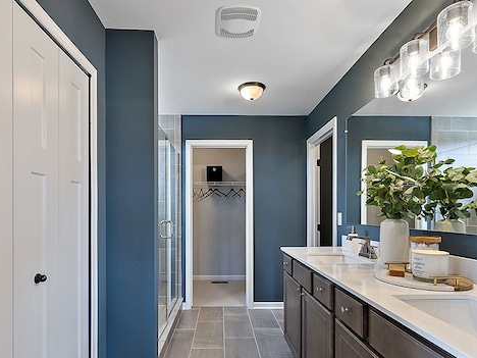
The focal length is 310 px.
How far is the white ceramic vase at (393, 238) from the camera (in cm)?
168.5
